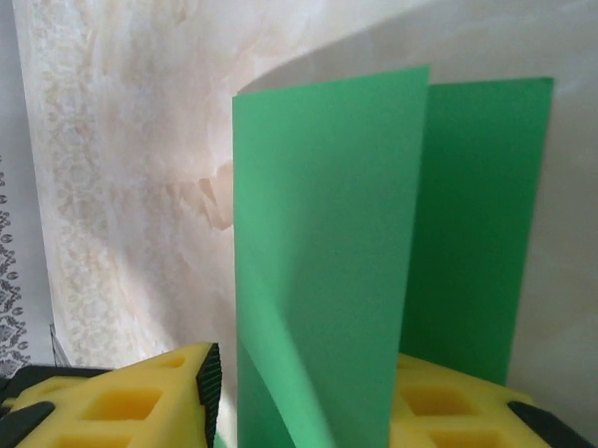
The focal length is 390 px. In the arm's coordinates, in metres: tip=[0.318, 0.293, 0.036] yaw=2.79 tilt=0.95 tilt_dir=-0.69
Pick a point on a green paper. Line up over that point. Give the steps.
Green paper: pixel (485, 129)
Spot straight below the gripper: (351, 331)
Error right in the picture ≈ 0.032 m
Error up in the picture ≈ 0.053 m
Picture right, in the arm's axes = (cos(yaw), sin(yaw)) = (cos(2.79), sin(2.79)) = (-0.939, 0.344)
Picture up, in the arm's axes = (-sin(yaw), cos(yaw)) = (-0.344, -0.939)
Move = error right * picture right + error up * picture up = 0.032 * (-0.939, 0.344) + 0.053 * (-0.344, -0.939) = (-0.048, -0.039) m
Goal = tip + move = (0.318, 0.293) + (-0.048, -0.039) = (0.270, 0.254) m
Length of the move = sqrt((-0.048)^2 + (-0.039)^2) = 0.062 m
Lined up to begin with (within 0.02 m)? 0.062 >= 0.02, so no
